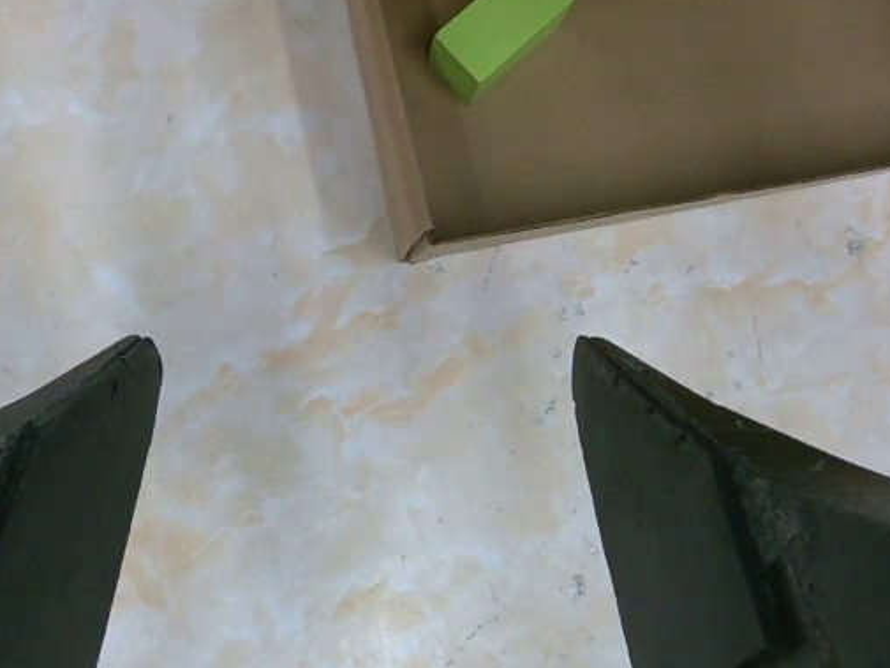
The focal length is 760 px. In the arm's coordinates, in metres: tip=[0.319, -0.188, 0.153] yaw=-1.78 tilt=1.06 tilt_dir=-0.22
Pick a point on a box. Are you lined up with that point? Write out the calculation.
Box: pixel (793, 43)
Where the gripper would land if lowered straight down: (355, 379)
Offset right in the image ≈ 0.177 m
Offset up in the image ≈ 0.135 m
Image right, in the arm's axes = (cos(yaw), sin(yaw)) = (cos(-1.78), sin(-1.78)) = (-0.208, -0.978)
Image up, in the arm's axes = (-sin(yaw), cos(yaw)) = (0.978, -0.208)
Move = offset right × image right + offset up × image up = 0.177 × (-0.208, -0.978) + 0.135 × (0.978, -0.208) = (0.095, -0.201) m
Target = tip + move = (0.319, -0.188) + (0.095, -0.201) = (0.414, -0.389) m
Length of the move = √(0.095² + (-0.201)²) = 0.222 m
Lined up (within 0.02 m)? 0.222 ≥ 0.02, so no
